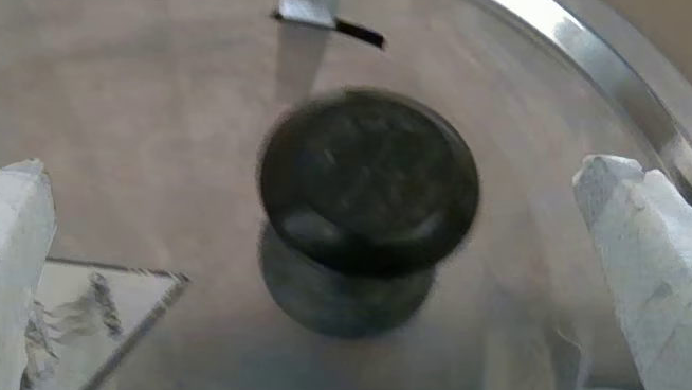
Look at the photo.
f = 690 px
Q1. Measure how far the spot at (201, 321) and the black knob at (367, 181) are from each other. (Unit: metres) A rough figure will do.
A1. Looks like 0.05 m.

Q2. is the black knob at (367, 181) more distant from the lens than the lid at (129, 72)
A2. No.

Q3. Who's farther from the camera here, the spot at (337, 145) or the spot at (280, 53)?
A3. The spot at (280, 53) is deeper.

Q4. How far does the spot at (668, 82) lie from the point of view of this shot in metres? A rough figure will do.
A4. Depth: 0.18 m.

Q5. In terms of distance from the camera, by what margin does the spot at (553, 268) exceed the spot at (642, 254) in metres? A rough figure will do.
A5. About 0.05 m.

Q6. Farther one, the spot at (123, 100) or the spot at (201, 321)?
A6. Looks like the spot at (123, 100).

